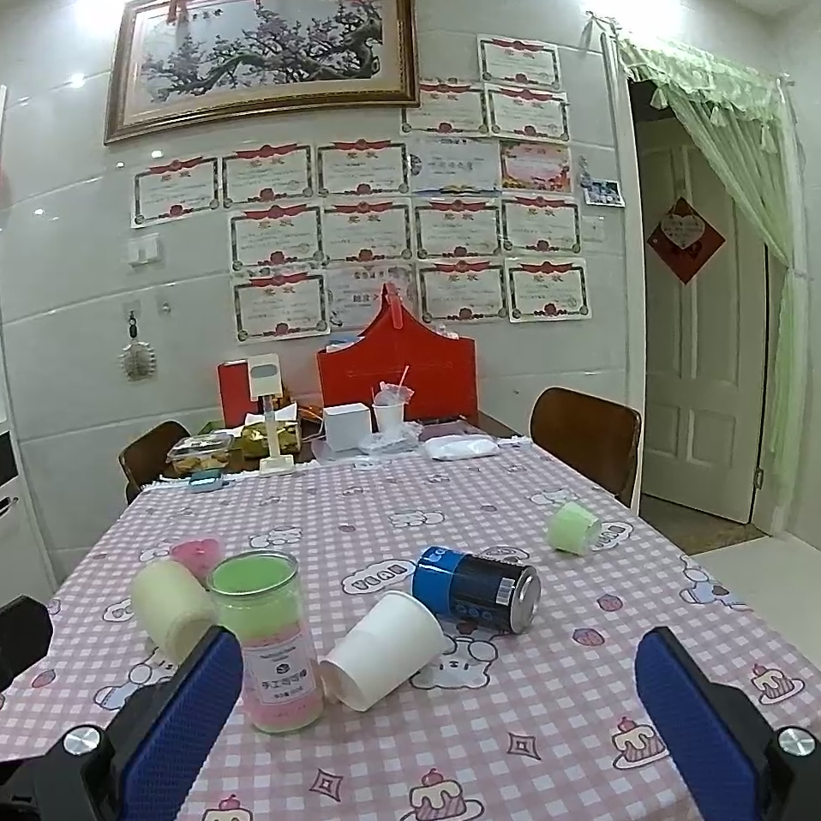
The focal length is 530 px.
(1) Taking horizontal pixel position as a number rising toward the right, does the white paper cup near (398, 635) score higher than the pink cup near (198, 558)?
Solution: yes
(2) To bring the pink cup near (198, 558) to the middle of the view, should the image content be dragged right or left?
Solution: right
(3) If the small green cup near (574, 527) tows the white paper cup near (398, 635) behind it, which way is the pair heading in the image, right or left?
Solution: right
